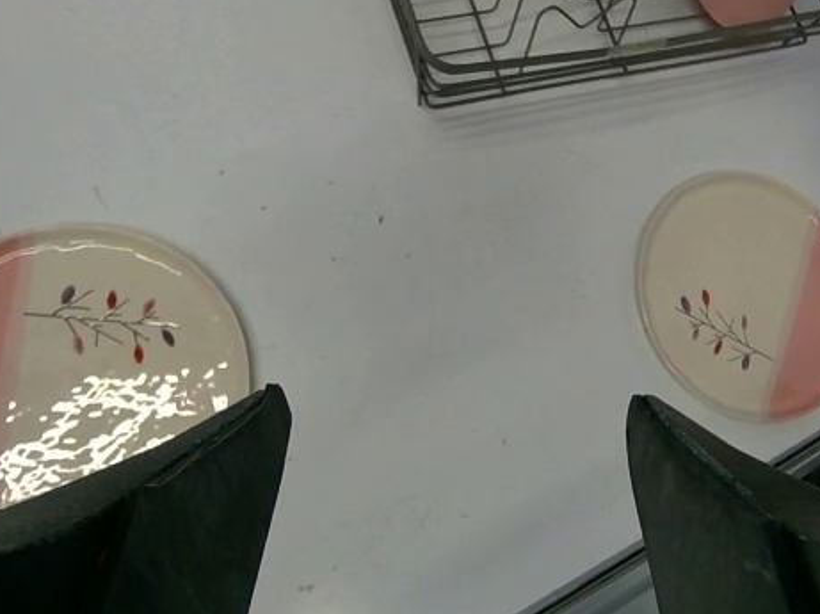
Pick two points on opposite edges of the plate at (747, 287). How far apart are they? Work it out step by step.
Real size ≈ 21.1 cm
Edges: (749, 173), (749, 417)
Apparent size = 417 - 173 = 244 px
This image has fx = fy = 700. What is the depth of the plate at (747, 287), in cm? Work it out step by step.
Depth = focal length × real size / apparent size = 700 × 21.1 / 244 = 60.5 cm
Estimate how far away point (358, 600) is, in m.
0.459
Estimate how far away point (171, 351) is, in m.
0.457
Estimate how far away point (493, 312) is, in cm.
52.4
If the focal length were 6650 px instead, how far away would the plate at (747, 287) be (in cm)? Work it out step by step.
Depth = focal length × real size / apparent size = 6650 × 21.1 / 244 = 575.1 cm
